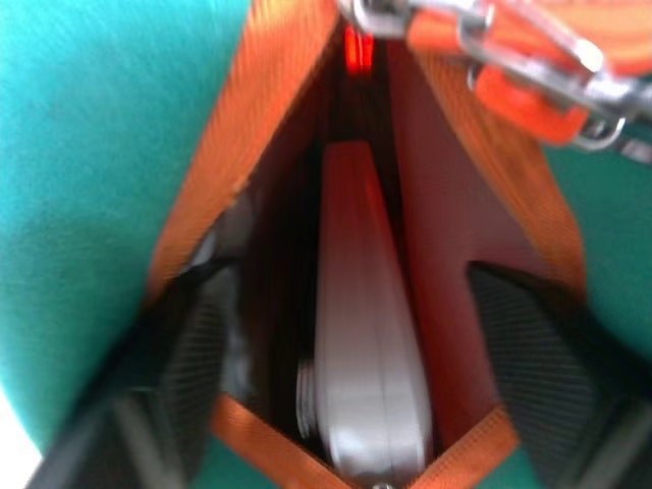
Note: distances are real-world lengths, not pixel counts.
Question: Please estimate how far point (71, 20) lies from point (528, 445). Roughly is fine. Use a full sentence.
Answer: Going straight from point (71, 20) to point (528, 445) covers 0.11m.

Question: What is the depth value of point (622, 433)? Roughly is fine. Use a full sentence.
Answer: Point (622, 433) is at a depth of 0.06m.

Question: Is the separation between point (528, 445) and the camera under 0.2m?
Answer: yes

